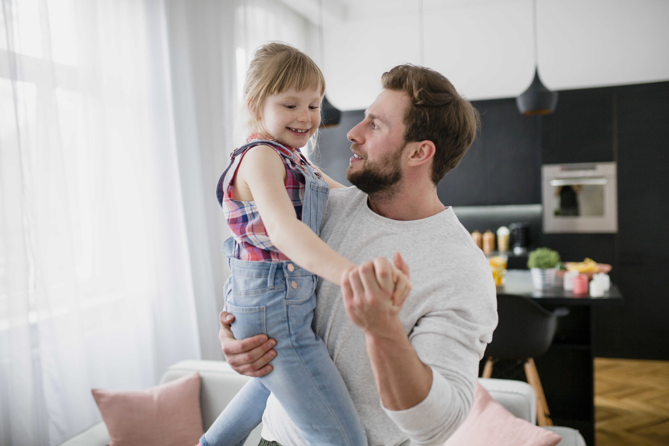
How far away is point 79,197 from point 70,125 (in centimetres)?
37

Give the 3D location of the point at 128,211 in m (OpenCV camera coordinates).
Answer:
(-1.20, -0.07, 2.86)

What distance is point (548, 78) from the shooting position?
5.38 m

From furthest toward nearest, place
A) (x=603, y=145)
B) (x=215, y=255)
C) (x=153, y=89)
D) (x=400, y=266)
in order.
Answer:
1. (x=603, y=145)
2. (x=215, y=255)
3. (x=153, y=89)
4. (x=400, y=266)

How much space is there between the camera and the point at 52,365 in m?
2.38

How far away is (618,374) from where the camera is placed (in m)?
4.36

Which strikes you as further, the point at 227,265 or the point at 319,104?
the point at 227,265

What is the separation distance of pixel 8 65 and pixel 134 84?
82 centimetres

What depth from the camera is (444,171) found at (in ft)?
4.21

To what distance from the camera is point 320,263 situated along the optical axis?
843 mm

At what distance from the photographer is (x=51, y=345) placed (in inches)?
93.4

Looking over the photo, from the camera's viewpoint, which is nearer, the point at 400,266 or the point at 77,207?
the point at 400,266

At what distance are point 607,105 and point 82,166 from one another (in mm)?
4485

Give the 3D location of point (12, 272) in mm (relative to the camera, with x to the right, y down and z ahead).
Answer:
(-1421, 219, 2168)

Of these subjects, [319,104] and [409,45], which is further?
[409,45]

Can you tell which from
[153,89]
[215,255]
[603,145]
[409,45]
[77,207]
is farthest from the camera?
[409,45]

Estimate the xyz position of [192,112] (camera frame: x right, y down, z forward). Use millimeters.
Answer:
(-969, -759, 3367)

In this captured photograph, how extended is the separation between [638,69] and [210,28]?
14.1 ft

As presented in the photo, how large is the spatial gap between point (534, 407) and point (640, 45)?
4.51 meters

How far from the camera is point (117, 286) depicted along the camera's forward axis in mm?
2791

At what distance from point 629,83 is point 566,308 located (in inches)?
127

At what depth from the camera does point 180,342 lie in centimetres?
332

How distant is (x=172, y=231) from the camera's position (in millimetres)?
3213
